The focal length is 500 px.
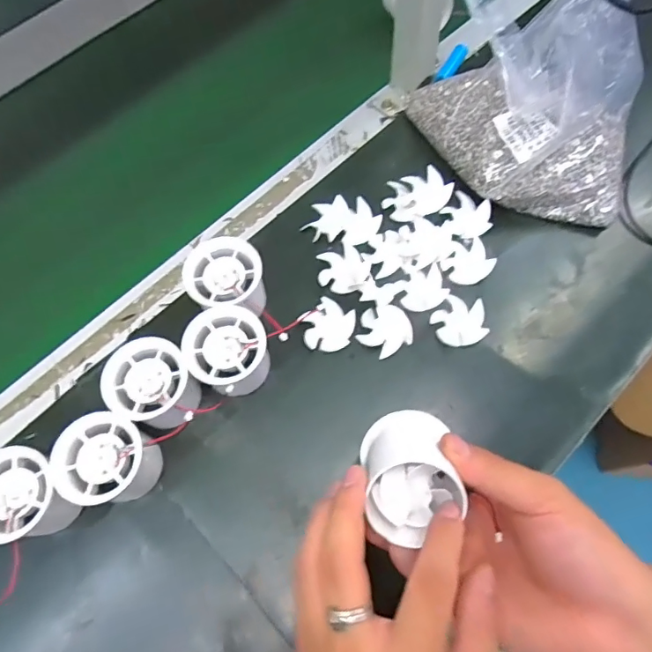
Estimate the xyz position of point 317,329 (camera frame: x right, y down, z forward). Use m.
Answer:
(-0.007, 0.002, 0.394)

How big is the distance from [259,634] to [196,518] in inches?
3.42

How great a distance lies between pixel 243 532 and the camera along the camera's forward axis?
0.355 m

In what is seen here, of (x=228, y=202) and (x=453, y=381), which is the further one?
(x=228, y=202)

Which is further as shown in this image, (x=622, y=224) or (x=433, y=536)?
(x=622, y=224)

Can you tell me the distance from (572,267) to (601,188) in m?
0.067

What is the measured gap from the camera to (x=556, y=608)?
0.809 feet

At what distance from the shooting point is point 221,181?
0.466 m

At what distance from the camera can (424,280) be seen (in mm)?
407

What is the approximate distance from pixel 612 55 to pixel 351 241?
24.2 centimetres

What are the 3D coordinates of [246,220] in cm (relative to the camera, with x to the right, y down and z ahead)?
(-7.1, -9.4, 44.5)

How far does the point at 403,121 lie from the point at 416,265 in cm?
16.0

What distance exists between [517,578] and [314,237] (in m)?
0.285

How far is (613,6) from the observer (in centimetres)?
35.8

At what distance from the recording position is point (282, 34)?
1.781ft

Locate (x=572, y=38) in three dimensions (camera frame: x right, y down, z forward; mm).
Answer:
(174, -203, 351)

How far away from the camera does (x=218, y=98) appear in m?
0.495

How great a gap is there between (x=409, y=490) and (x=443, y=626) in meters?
0.062

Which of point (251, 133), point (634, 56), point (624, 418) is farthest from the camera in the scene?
point (624, 418)

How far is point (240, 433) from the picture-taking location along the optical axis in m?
0.379

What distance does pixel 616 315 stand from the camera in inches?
16.17

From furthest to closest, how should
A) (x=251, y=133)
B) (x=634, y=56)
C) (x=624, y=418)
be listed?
(x=624, y=418)
(x=251, y=133)
(x=634, y=56)

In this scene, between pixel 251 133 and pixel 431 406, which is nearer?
pixel 431 406
